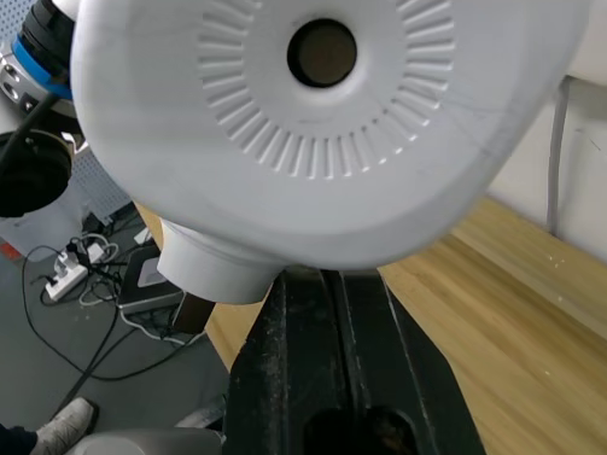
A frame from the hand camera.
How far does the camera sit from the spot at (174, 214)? 64 mm.
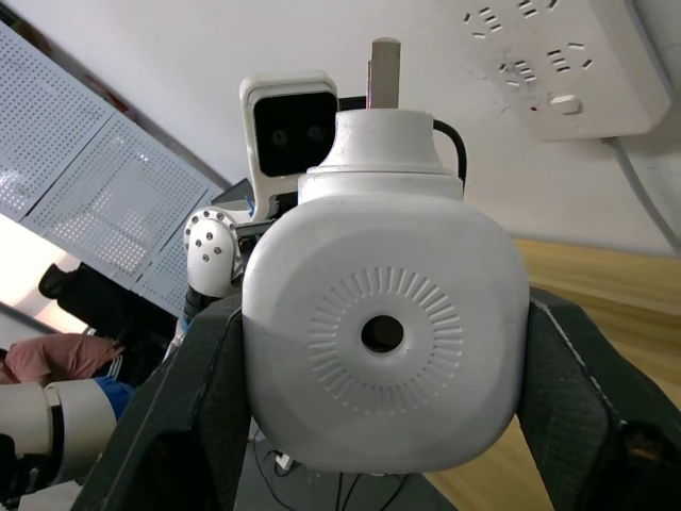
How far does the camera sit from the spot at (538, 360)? 79 mm.
